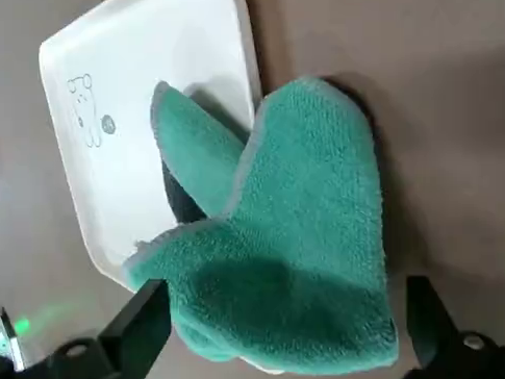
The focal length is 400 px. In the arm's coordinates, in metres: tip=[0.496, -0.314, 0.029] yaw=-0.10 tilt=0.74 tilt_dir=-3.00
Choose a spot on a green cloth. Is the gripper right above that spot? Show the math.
Green cloth: at (277, 230)
Where the gripper would land: (291, 279)
Offset right in the image ~ -0.008 m
Offset up in the image ~ 0.018 m
Image right, in the arm's axes = (cos(yaw), sin(yaw)) = (cos(-0.10), sin(-0.10)) = (0.995, -0.100)
Image up, in the arm's axes = (-sin(yaw), cos(yaw)) = (0.100, 0.995)
Move = offset right * image right + offset up * image up = -0.008 * (0.995, -0.100) + 0.018 * (0.100, 0.995) = (-0.006, 0.019) m
Goal = tip + move = (0.496, -0.314) + (-0.006, 0.019) = (0.490, -0.295) m
Distance to move = sqrt((-0.006)**2 + 0.019**2) = 0.01992 m
Lined up (within 0.02 m)? 0.01992 < 0.02, so yes
